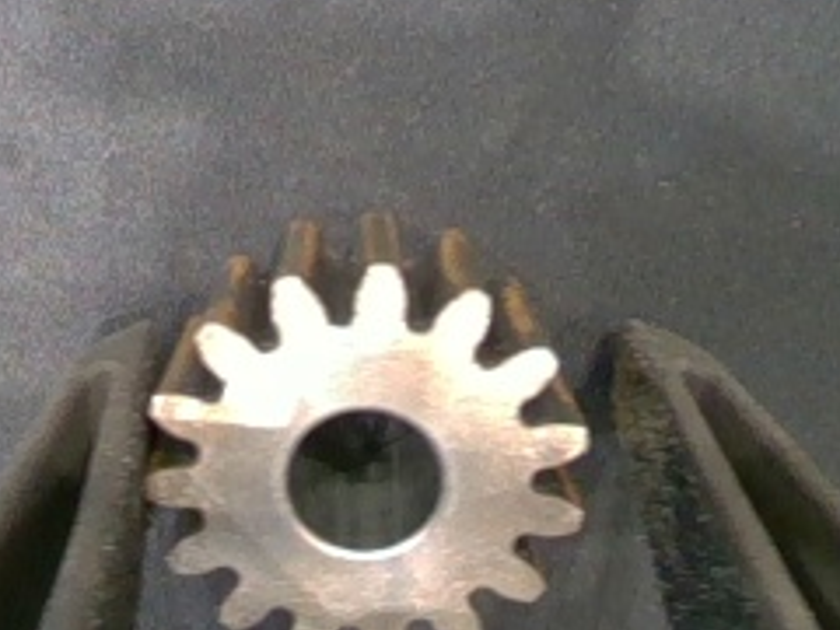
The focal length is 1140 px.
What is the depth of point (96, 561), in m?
0.088
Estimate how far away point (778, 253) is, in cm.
12.2
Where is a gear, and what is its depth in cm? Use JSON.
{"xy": [372, 502], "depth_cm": 11.8}
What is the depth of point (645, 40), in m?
0.115
